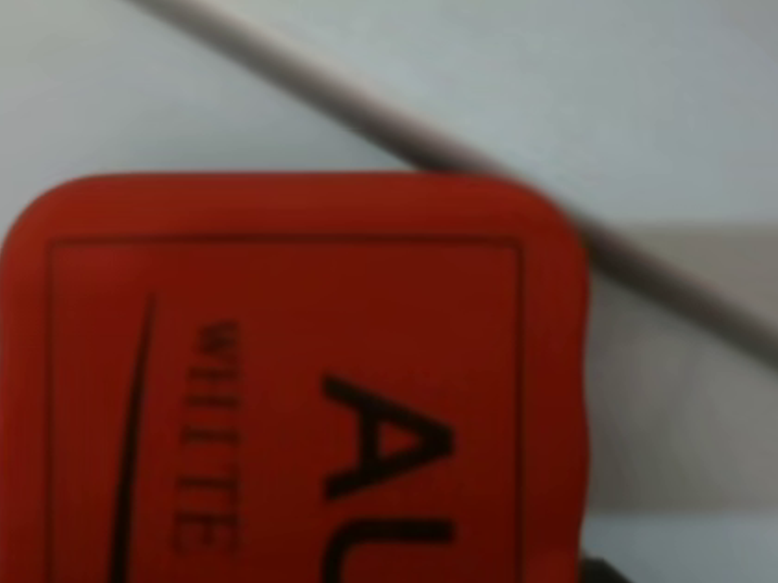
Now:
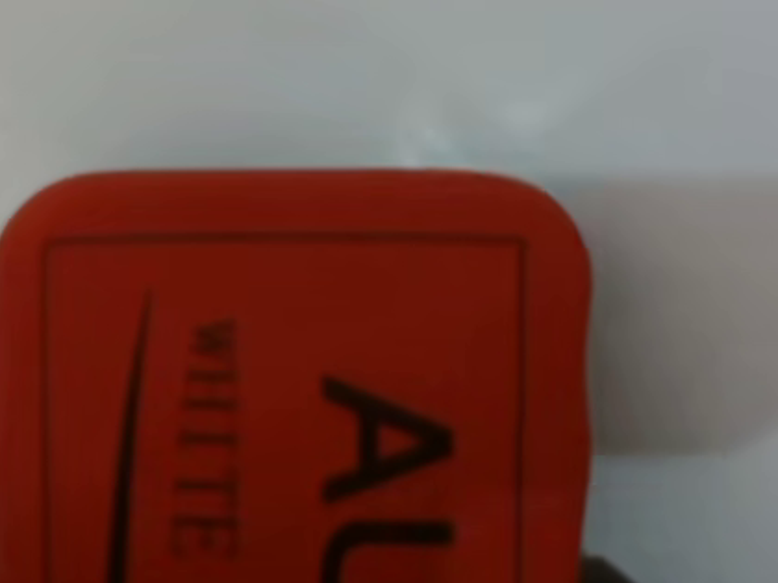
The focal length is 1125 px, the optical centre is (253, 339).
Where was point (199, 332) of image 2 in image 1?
moved
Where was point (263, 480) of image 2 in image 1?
moved
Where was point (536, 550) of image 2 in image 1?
moved
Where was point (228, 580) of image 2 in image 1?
moved
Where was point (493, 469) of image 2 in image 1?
moved
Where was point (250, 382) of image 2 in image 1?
moved
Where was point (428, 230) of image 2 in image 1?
moved
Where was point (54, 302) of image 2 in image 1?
moved
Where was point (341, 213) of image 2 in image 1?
moved
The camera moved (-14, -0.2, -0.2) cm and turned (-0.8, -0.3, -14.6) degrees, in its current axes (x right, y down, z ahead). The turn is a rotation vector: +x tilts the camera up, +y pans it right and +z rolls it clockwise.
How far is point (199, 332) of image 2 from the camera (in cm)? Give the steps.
Match in image 1: it moved, so can't triangulate
Depth: about 10.3 cm
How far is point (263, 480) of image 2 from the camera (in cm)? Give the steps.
Match in image 1: it moved, so can't triangulate
Depth: about 10.4 cm
